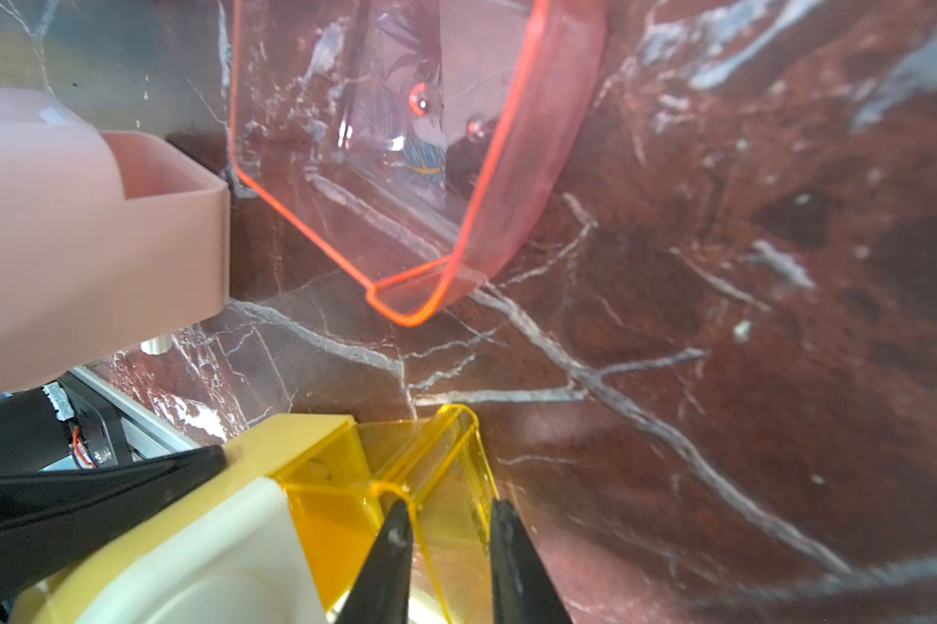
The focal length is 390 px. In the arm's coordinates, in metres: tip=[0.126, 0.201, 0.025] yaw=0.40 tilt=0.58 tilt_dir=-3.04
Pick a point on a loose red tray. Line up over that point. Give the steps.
Loose red tray: pixel (413, 138)
Where the gripper would land: (450, 520)
Error right in the image ≈ -0.020 m
Error up in the image ≈ 0.083 m
Image right, in the arm's axes = (cos(yaw), sin(yaw)) = (cos(0.40), sin(0.40)) = (0.921, 0.389)
Image up, in the arm's axes = (-sin(yaw), cos(yaw)) = (-0.389, 0.921)
Move = error right × image right + error up × image up = -0.020 × (0.921, 0.389) + 0.083 × (-0.389, 0.921) = (-0.051, 0.069) m
Goal = tip + move = (0.126, 0.201) + (-0.051, 0.069) = (0.075, 0.270) m
Distance to move = √((-0.051)² + 0.069²) = 0.086 m
Lined up already (within 0.02 m)? 0.086 ≥ 0.02, so no
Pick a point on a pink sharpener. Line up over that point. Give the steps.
Pink sharpener: pixel (25, 228)
Where the gripper would land: (450, 520)
Error right in the image ≈ -0.095 m
Error up in the image ≈ 0.064 m
Image right, in the arm's axes = (cos(yaw), sin(yaw)) = (cos(0.40), sin(0.40)) = (0.921, 0.389)
Image up, in the arm's axes = (-sin(yaw), cos(yaw)) = (-0.389, 0.921)
Move = error right × image right + error up × image up = -0.095 × (0.921, 0.389) + 0.064 × (-0.389, 0.921) = (-0.112, 0.022) m
Goal = tip + move = (0.126, 0.201) + (-0.112, 0.022) = (0.014, 0.223) m
Distance to move = √((-0.112)² + 0.022²) = 0.114 m
Lined up already (within 0.02 m)? 0.114 ≥ 0.02, so no
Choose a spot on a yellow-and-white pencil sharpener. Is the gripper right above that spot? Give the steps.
Yellow-and-white pencil sharpener: pixel (191, 557)
Where the gripper would land: (450, 520)
Error right in the image ≈ -0.043 m
Error up in the image ≈ 0.000 m
Image right, in the arm's axes = (cos(yaw), sin(yaw)) = (cos(0.40), sin(0.40)) = (0.921, 0.389)
Image up, in the arm's axes = (-sin(yaw), cos(yaw)) = (-0.389, 0.921)
Move = error right × image right + error up × image up = -0.043 × (0.921, 0.389) + 0.000 × (-0.389, 0.921) = (-0.040, -0.017) m
Goal = tip + move = (0.126, 0.201) + (-0.040, -0.017) = (0.086, 0.184) m
Distance to move = √((-0.040)² + (-0.017)²) = 0.043 m
Lined up (within 0.02 m)? 0.043 ≥ 0.02, so no
